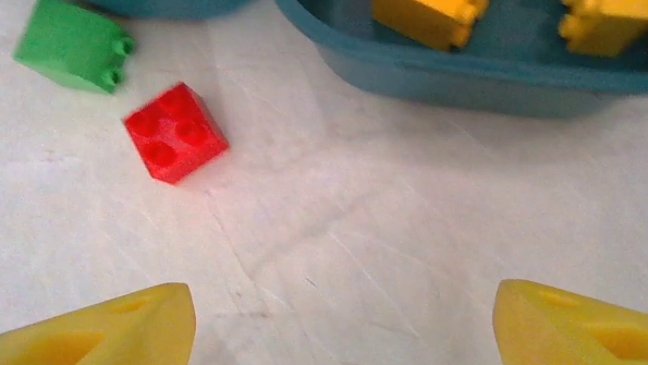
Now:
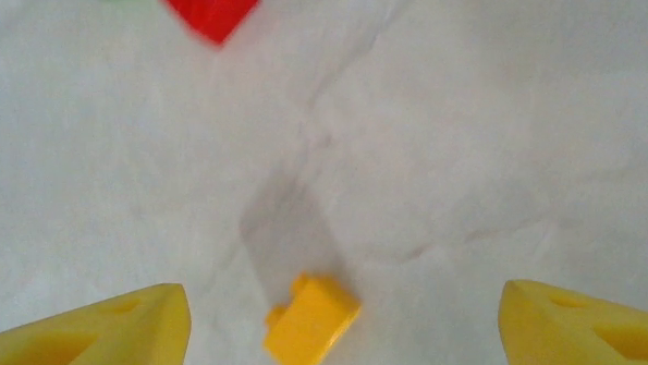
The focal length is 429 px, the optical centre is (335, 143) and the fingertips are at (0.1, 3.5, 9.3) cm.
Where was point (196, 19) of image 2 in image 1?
[159, 162]
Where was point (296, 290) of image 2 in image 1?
out of view
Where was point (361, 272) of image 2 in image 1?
out of view
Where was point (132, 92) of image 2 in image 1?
[69, 199]
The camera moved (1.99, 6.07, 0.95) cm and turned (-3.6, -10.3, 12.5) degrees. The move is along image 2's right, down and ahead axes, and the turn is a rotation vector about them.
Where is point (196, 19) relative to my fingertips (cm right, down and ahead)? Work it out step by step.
Match in image 1: (159, 162)
Lens distortion: small
Without the rotation = (159, 162) rotated by (3.6, 10.3, -12.5) degrees = (248, 162)
Shift in y = 162 - 19 = 143 px
Pixels from centre = 162 - 143 = 19 px
Depth = (focal length × move down - pixels from centre × move ahead) / shift = (429 × 6.07 - 19 × 0.95) / 143 = (2604.03 - 18.05) / 143 = 2585.98 / 143 = 18.1 cm
Right of the camera = (x - centre x) × depth / focal length = (196 - 335) × 18.1 / 429 = -5.9 cm
Down from the camera = (y - centre y) × depth / focal length = (19 - 143) × 18.1 / 429 = -5.2 cm
From the fingertips = (right, down, depth) - fingertips = (-5.9, -5.2, 18.1) - (0.1, 3.5, 9.3) = (-6.0, -8.7, 8.8) cm
Between the fingers? no
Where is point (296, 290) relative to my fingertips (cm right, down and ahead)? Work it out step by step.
Match in image 1: out of view, so can't triangulate
Estimated depth ≈ 16.5 cm
Right of the camera = (x - centre x) × depth / focal length = (296 - 335) × 16.5 / 429 = -1.5 cm
Down from the camera = (y - centre y) × depth / focal length = (290 - 143) × 16.5 / 429 = 5.7 cm
From the fingertips = (right, down, depth) - fingertips = (-1.5, 5.7, 16.5) - (0.1, 3.5, 9.3) = (-1.6, 2.2, 7.2) cm
Between the fingers? no
